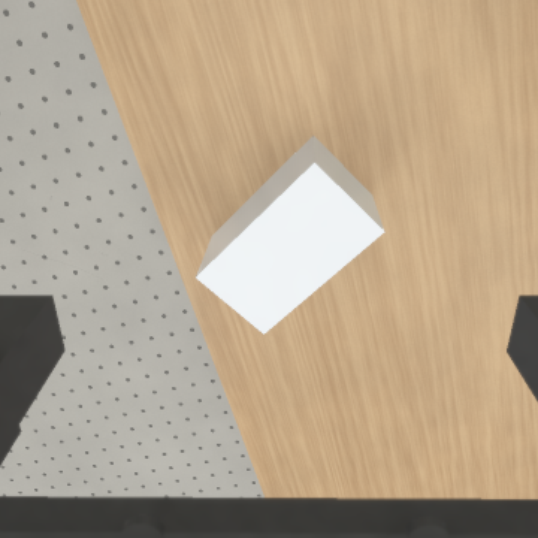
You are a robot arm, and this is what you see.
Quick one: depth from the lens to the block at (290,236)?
0.186 metres
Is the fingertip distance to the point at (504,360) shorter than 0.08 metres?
no
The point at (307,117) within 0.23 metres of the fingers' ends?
yes
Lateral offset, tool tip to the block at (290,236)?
right: 0.002 metres
